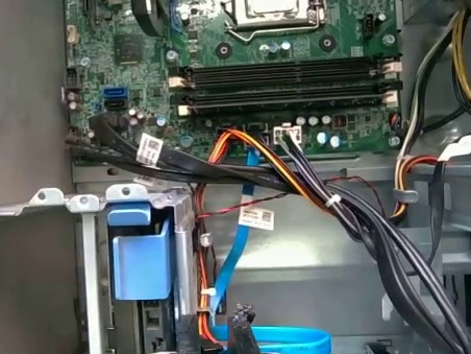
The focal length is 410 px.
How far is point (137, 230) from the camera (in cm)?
17.3
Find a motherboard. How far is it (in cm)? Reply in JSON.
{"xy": [212, 24], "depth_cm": 30.5}
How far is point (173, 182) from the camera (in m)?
0.26
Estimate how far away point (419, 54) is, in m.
0.30
